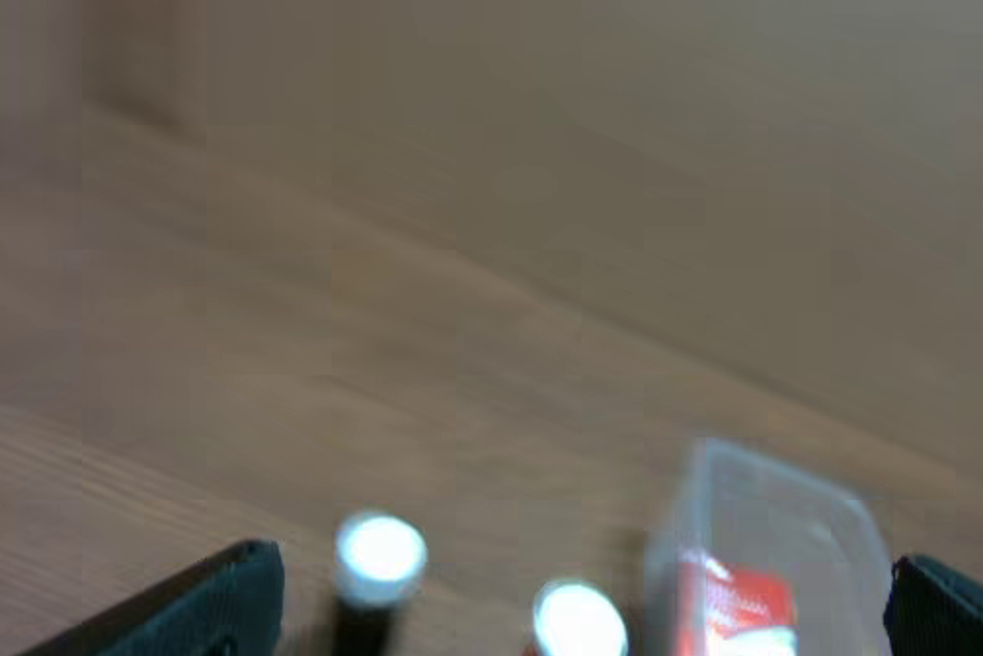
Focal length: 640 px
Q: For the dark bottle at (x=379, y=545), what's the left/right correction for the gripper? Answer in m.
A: 0.085 m to the left.
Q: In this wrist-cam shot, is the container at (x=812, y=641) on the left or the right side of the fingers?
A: Right.
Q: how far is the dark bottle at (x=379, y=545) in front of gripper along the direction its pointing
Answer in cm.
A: 13.2 cm.
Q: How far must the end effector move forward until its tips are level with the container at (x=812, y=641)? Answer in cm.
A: 23.1 cm.
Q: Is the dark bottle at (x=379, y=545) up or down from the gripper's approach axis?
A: Down.
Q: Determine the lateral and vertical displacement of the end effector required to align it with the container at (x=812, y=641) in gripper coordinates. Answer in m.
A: 0.157 m to the right; 0.296 m down.
